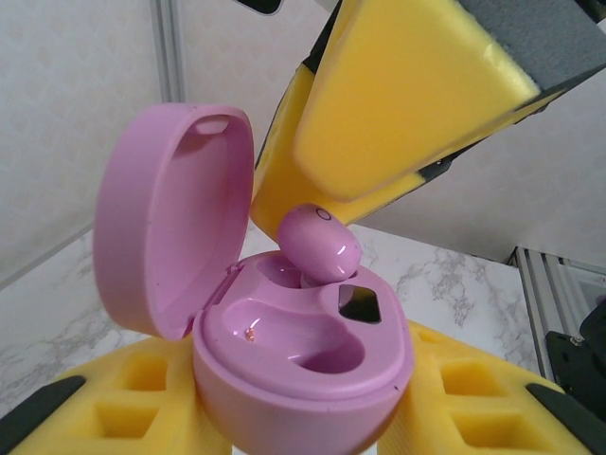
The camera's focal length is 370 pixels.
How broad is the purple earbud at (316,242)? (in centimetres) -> ~1.5 centimetres
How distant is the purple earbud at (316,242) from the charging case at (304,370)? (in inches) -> ~1.2 inches
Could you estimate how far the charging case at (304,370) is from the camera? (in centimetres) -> ~5.3 centimetres
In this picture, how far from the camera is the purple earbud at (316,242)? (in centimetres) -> ~7.9 centimetres
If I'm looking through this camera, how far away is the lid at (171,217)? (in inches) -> ~2.7 inches
